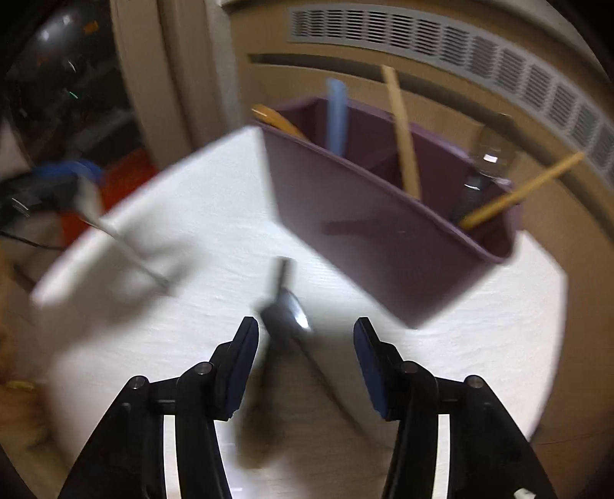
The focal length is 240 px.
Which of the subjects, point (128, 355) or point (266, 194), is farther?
point (266, 194)

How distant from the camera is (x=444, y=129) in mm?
245

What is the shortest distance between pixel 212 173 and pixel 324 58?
0.900 ft

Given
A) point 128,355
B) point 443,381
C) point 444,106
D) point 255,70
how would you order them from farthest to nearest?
point 255,70 > point 444,106 > point 128,355 > point 443,381

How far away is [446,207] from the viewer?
14.6 cm

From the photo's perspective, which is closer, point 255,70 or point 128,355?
point 128,355

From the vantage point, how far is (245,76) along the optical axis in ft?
1.406

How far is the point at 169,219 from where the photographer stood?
236mm

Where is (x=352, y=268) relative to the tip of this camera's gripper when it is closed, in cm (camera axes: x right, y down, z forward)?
(3.2, -3.1, 3.3)

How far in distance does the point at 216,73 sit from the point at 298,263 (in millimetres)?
539

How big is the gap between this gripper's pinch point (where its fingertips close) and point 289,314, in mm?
48

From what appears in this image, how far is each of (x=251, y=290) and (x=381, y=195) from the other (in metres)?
0.129

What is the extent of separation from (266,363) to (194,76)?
58.6cm

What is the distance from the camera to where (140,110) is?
0.390 metres

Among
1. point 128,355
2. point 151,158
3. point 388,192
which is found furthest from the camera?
point 151,158

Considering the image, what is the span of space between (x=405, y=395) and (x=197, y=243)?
215 mm

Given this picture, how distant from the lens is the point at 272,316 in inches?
6.86

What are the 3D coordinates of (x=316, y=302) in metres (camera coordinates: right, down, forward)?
(0.009, 0.033, 0.181)

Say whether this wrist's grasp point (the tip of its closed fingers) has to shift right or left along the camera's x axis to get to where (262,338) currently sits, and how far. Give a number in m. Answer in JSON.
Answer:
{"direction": "left", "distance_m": 0.032}

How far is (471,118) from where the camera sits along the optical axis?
20.6 cm

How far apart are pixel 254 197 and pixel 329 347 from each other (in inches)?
6.85

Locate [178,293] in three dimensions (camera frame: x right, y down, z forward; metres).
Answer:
(-0.111, 0.030, 0.185)

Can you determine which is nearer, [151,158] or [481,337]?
[481,337]

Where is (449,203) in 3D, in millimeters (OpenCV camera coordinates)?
(103, -40, 143)

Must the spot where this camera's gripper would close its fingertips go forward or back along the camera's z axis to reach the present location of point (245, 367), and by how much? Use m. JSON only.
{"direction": "back", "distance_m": 0.043}

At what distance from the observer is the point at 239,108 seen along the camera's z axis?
1.735 feet

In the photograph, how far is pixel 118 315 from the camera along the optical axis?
17.1 centimetres
